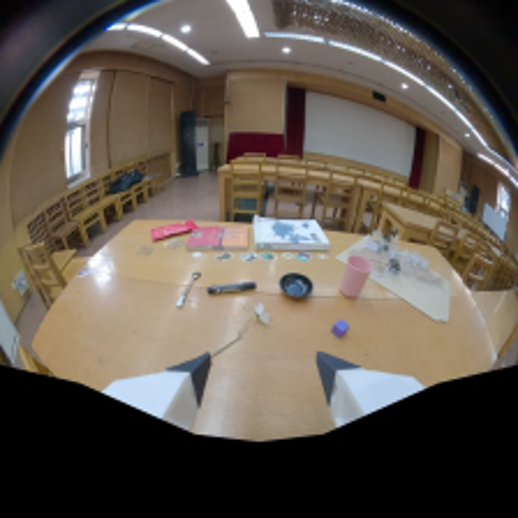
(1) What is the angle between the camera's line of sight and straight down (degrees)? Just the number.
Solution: 55
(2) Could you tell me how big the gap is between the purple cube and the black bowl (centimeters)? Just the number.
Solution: 11.7
